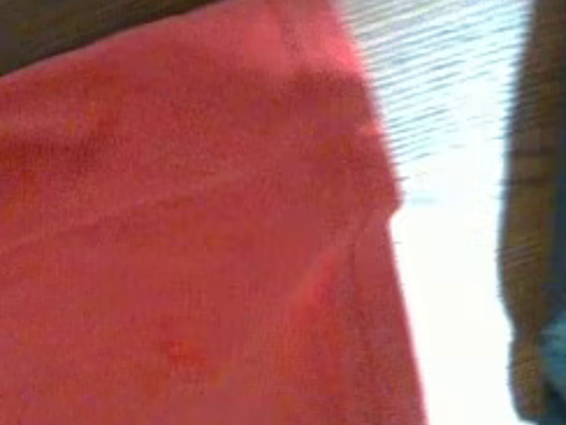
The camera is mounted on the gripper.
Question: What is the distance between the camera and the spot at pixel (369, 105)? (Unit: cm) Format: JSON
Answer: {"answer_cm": 22.4}

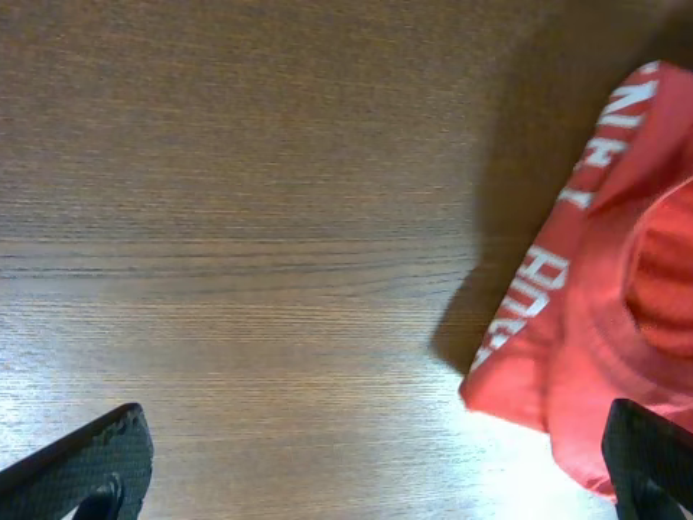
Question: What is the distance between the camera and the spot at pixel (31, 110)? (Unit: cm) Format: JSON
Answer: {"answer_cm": 22.2}

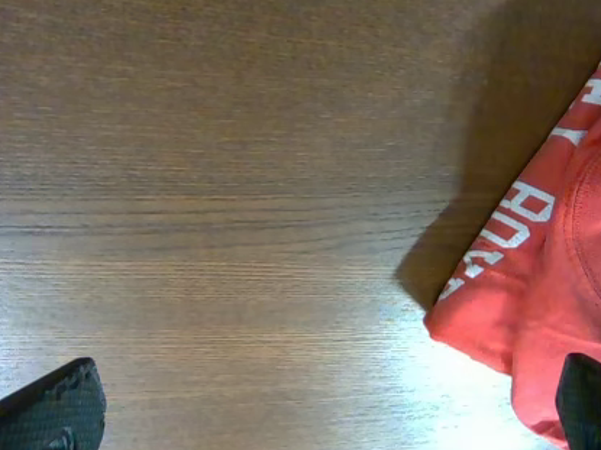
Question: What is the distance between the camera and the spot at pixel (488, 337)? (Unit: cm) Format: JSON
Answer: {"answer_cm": 27.1}

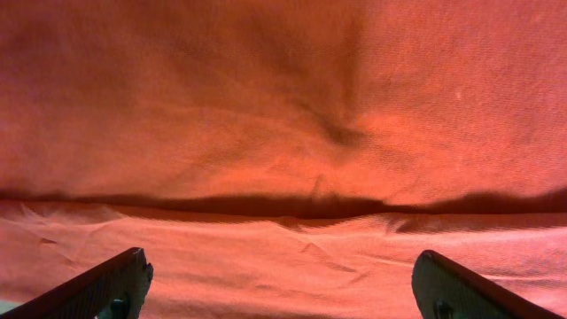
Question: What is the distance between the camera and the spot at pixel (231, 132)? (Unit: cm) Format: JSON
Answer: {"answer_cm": 14.3}

